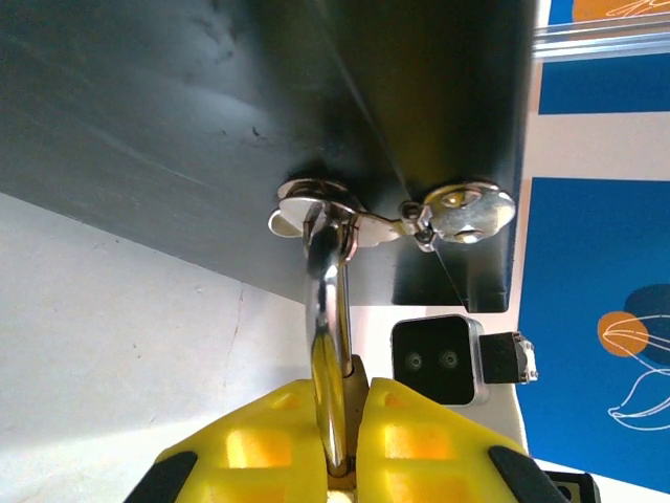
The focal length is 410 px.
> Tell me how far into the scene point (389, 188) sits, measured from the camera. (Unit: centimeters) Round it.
7 centimeters
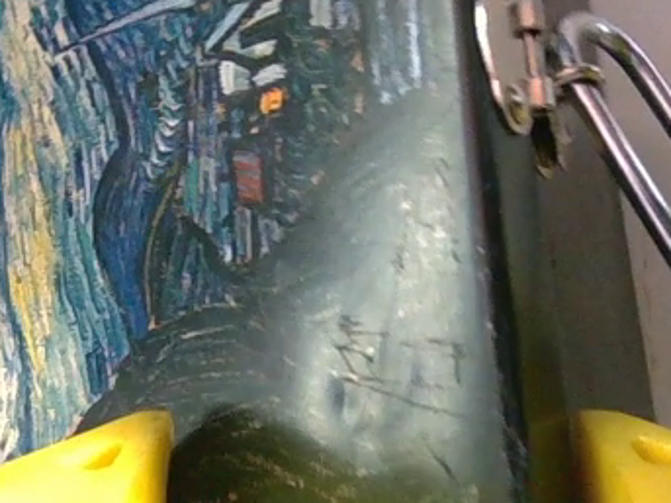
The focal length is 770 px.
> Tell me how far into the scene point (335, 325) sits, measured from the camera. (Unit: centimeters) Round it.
8 centimeters
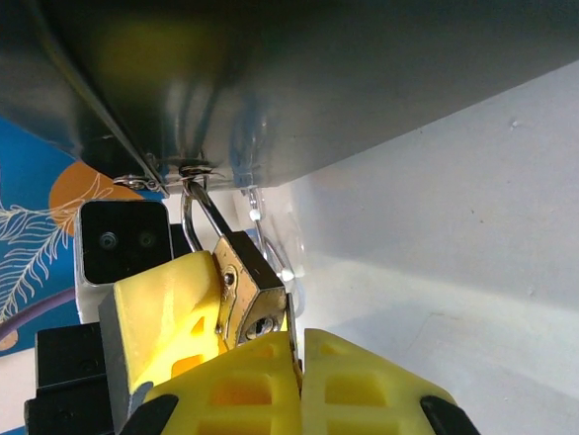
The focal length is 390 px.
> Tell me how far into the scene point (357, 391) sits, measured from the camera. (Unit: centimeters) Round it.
7 centimeters
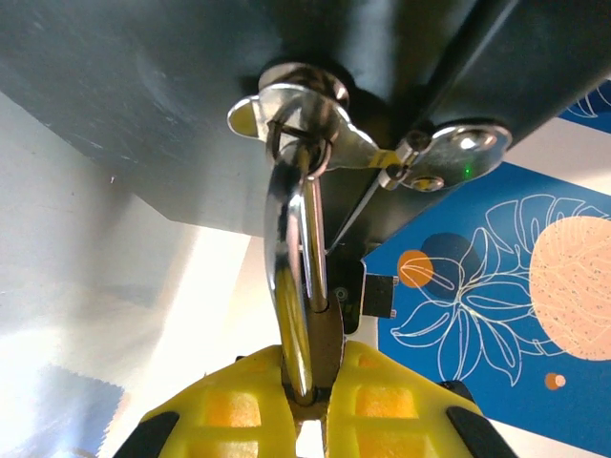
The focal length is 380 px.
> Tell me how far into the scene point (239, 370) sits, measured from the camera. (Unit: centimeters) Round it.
8 centimeters
